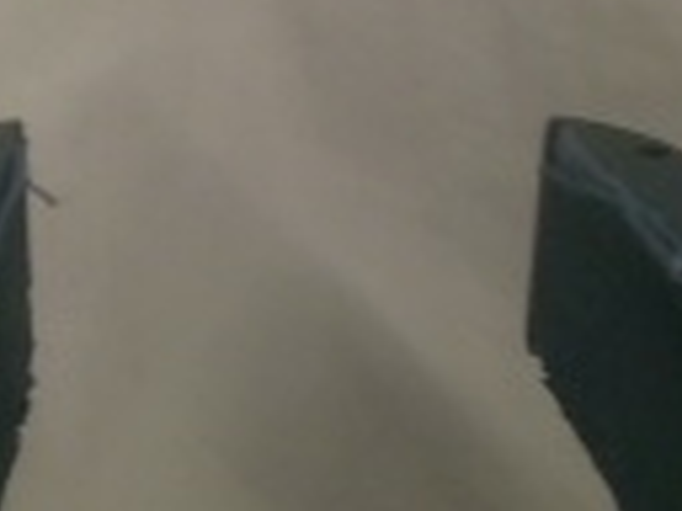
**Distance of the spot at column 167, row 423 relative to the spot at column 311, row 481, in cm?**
Roughly 2 centimeters.

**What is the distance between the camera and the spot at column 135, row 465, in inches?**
Roughly 5 inches.

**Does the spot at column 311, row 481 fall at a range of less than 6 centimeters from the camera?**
No.

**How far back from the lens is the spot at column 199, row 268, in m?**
Roughly 0.15 meters.

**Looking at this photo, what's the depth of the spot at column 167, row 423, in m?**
Roughly 0.14 meters.

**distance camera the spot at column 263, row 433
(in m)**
Roughly 0.14 meters.

